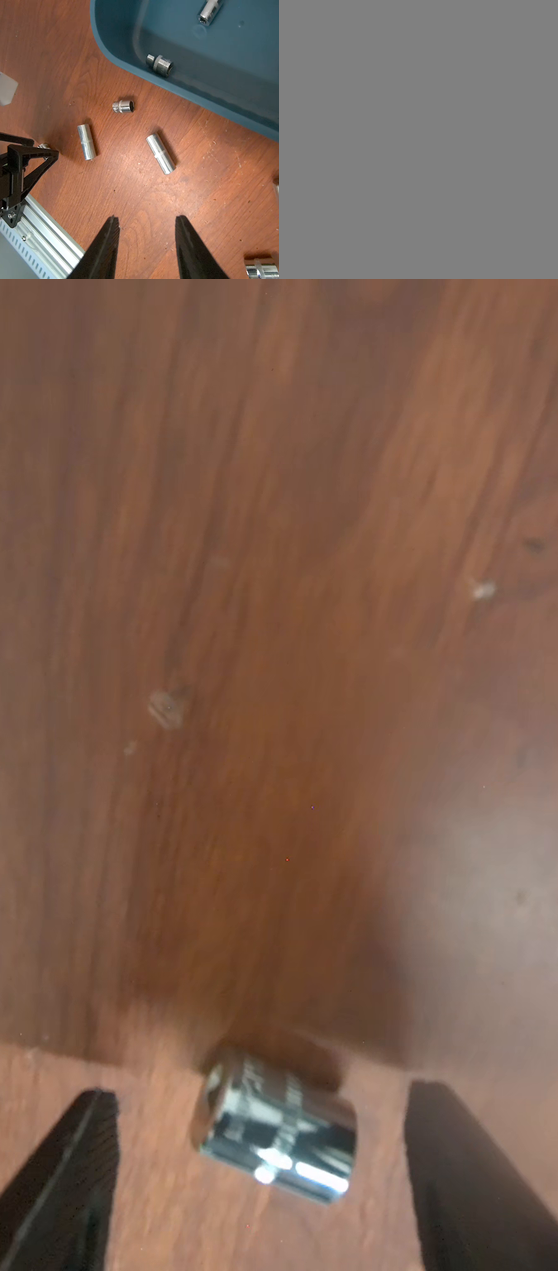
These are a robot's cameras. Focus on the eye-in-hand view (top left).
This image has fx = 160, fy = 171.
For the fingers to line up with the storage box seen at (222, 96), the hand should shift 2.9 inches to the right.
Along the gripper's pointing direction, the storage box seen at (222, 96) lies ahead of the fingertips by 4.0 inches.
